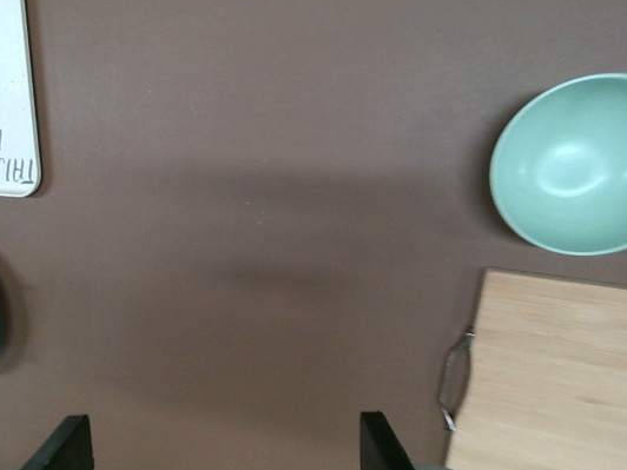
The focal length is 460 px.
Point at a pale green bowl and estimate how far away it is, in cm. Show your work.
Location: (562, 154)
Edges: (561, 84), (561, 252)
Size in the image = 252 - 84 = 168 px
Actual size: about 12.9 cm
Depth = focal length * actual size / size in the image = 460 * 12.9 / 168 = 35.3 cm
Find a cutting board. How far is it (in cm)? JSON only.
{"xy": [543, 422], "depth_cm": 42.7}
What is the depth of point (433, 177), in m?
0.420
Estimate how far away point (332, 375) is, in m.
0.498
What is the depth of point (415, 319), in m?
0.456
